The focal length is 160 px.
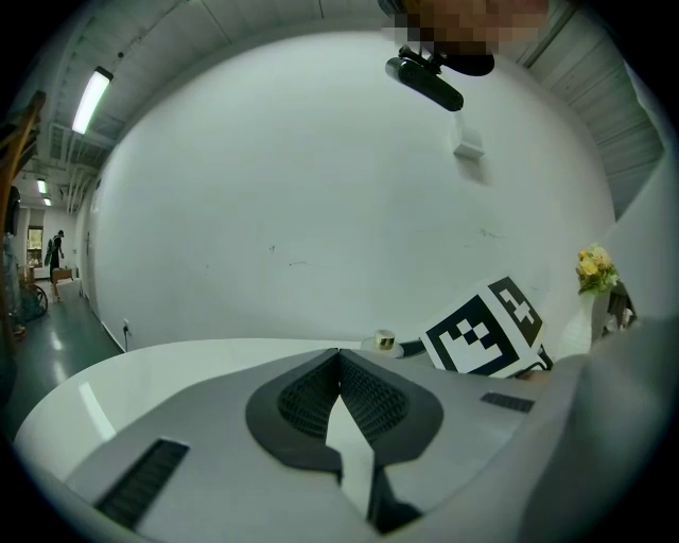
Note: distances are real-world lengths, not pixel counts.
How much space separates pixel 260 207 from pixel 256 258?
14.4cm

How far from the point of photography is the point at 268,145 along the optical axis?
38.7 cm

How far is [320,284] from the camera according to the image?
40.0 centimetres

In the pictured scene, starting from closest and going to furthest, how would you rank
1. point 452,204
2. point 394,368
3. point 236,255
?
point 394,368 → point 452,204 → point 236,255

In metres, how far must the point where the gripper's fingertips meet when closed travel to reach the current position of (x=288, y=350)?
0.259

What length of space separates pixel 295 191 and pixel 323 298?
29.1 cm

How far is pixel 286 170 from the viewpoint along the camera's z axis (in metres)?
0.387

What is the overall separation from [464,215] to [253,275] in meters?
0.596

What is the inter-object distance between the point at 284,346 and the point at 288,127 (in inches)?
23.86

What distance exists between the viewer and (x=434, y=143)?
0.337 meters

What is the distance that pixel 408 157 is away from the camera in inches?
13.77

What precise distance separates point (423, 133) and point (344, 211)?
33.6 cm

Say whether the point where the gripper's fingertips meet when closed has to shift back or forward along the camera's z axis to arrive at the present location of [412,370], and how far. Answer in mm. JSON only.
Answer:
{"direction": "back", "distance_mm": 42}

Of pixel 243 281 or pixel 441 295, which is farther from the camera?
pixel 243 281

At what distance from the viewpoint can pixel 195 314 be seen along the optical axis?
0.461m

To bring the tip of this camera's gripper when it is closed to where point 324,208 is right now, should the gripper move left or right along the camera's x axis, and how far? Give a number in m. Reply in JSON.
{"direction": "left", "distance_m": 0.049}

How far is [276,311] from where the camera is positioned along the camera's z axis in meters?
0.419

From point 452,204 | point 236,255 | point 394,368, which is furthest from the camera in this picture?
point 236,255

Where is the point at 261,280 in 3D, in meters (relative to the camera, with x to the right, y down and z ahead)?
(-0.219, 0.025, 0.418)

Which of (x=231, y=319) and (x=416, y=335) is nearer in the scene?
(x=416, y=335)

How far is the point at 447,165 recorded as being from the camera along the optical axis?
1.112 feet

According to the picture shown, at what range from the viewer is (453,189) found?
343 millimetres

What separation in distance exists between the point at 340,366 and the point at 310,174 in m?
0.436

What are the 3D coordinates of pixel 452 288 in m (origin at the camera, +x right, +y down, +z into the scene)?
(0.290, 0.045, 0.364)

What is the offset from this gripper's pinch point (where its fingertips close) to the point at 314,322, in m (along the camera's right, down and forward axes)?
(-0.077, 0.083, 0.300)

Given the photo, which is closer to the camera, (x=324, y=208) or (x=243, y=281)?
(x=324, y=208)

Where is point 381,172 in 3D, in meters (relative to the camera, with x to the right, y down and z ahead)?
(0.104, -0.252, 0.362)
